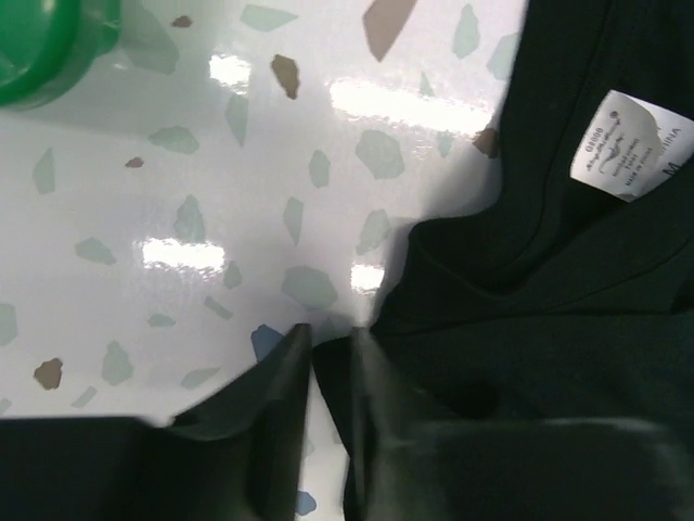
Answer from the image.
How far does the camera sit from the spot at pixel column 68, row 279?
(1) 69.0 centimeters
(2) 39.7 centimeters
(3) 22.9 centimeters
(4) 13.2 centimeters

(4)

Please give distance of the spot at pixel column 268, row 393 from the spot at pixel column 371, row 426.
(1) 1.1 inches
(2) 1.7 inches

(1)

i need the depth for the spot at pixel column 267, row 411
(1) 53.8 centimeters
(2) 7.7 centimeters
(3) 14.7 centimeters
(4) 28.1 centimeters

(2)

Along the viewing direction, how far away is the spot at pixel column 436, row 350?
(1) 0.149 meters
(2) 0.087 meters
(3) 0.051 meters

(1)

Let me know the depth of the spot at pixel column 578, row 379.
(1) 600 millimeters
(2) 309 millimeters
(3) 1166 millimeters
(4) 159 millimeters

(4)

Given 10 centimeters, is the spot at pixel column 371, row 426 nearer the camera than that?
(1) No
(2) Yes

(2)

